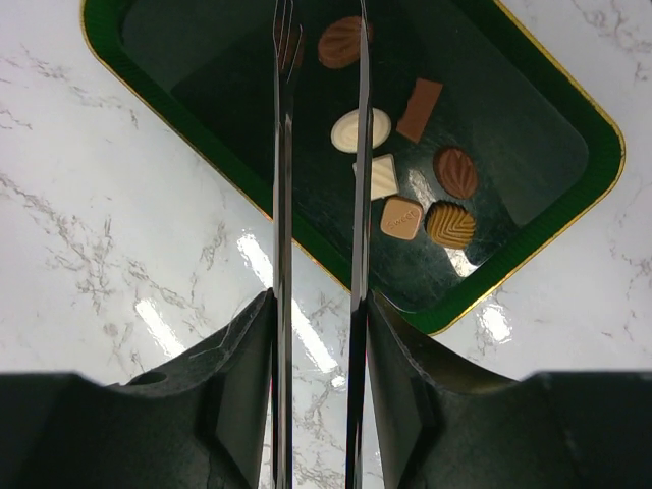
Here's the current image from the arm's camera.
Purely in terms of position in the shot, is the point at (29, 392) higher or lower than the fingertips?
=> The point at (29, 392) is lower in the shot.
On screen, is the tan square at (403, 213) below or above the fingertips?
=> In the image, the tan square at (403, 213) is above the fingertips.
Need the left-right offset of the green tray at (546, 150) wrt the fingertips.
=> 14.2 centimeters to the right.
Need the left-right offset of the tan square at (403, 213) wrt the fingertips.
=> 5.5 centimeters to the right.
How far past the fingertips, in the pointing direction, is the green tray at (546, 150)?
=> Approx. 12.4 centimeters.
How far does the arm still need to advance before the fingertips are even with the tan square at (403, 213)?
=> It's 10.4 centimeters.
